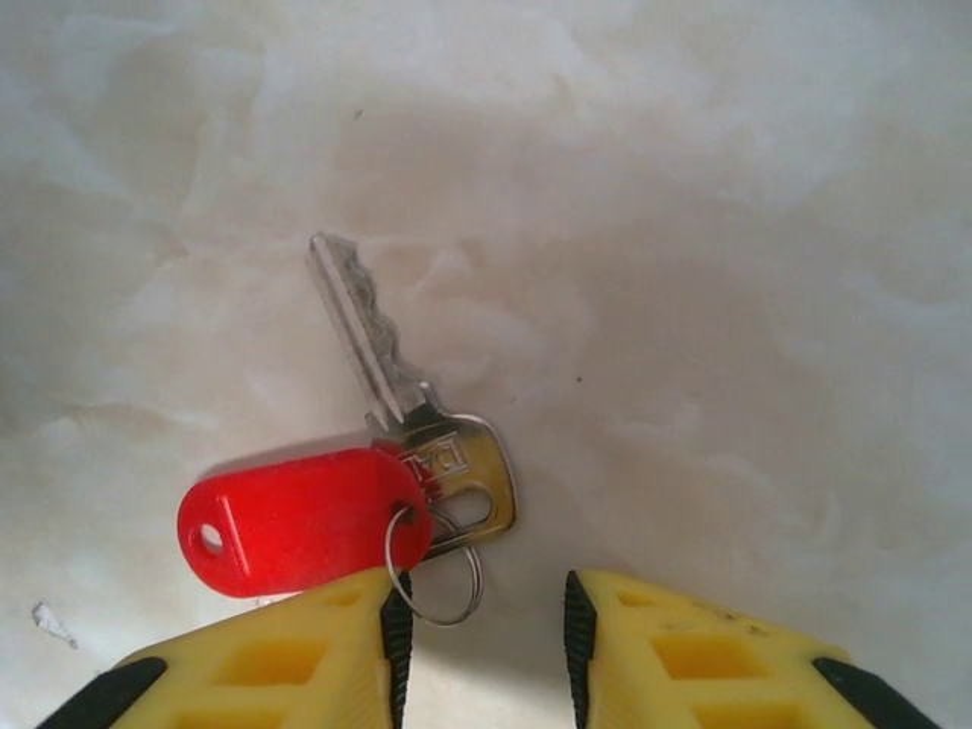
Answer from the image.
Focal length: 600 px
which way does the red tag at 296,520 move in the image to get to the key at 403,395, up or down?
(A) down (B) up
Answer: (B) up
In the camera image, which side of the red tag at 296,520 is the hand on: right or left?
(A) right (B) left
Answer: (A) right
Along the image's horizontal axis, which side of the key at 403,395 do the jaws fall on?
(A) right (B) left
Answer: (A) right
